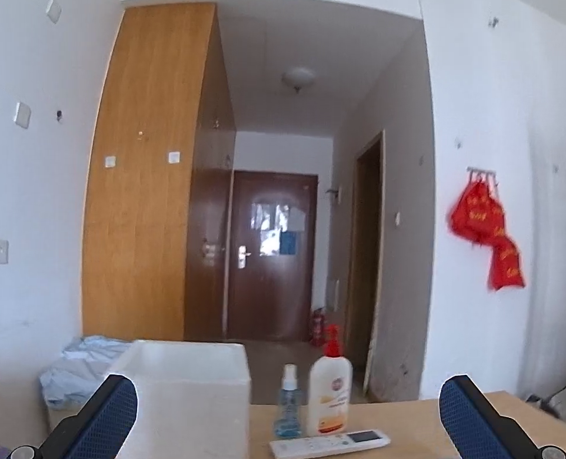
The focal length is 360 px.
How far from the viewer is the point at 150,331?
1733mm

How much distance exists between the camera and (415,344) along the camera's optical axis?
72.78 inches

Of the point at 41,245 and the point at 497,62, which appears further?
the point at 497,62

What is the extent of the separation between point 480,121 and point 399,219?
2.691 feet

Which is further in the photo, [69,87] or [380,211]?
[380,211]

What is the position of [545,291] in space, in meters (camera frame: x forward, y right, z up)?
(1.807, 1.639, -0.335)

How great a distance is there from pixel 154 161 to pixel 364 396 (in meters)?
2.185

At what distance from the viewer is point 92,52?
156.6 cm

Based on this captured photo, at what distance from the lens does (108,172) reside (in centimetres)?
176.5

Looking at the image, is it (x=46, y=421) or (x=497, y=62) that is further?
(x=497, y=62)

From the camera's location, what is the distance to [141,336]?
1726 millimetres

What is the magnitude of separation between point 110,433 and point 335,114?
12.718 ft

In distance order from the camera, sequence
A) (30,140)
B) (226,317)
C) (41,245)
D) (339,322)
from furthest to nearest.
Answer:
(226,317)
(339,322)
(41,245)
(30,140)

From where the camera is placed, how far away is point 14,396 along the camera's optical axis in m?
1.005

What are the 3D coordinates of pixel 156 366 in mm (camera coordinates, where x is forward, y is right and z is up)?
(506, -197, -207)

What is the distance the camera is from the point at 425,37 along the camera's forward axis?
1.873m

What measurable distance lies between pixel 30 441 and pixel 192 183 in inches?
58.50

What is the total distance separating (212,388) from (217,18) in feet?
7.672

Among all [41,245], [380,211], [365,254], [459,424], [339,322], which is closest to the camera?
[459,424]

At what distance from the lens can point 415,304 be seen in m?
1.932

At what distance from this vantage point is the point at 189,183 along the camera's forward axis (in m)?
1.800

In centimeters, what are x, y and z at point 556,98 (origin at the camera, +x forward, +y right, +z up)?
(192.6, 193.7, 101.5)

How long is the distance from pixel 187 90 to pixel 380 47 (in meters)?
1.403
